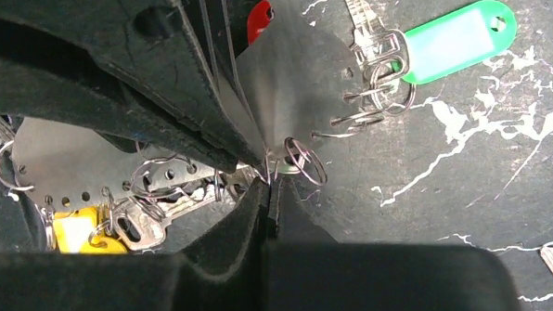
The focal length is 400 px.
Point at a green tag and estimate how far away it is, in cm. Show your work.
Position in the image: (465, 36)
Opposite edges: (410, 60), (514, 16)
Size in pixels = sqrt((514 - 410)^2 + (60 - 16)^2) = 113 px
Physical size ≈ 4.4 cm
Distance from the camera = focal length * physical size / size in pixels = 400 * 4.4 / 113 = 15.6 cm
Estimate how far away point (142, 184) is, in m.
0.16
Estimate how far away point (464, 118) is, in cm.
17.0
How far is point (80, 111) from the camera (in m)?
0.08
